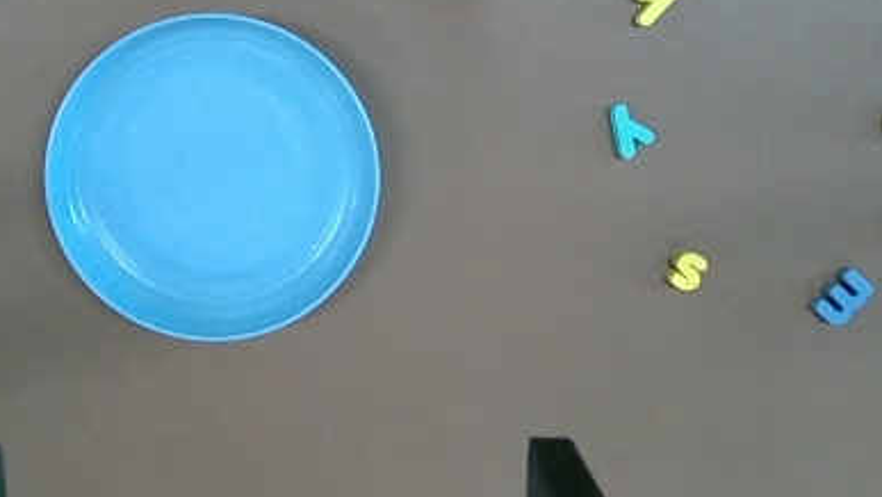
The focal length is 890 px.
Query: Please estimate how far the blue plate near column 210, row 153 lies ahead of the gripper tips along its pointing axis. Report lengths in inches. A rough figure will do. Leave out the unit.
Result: 15
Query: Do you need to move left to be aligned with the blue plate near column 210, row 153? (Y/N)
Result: Y
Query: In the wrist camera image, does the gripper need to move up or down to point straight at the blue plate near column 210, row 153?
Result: up
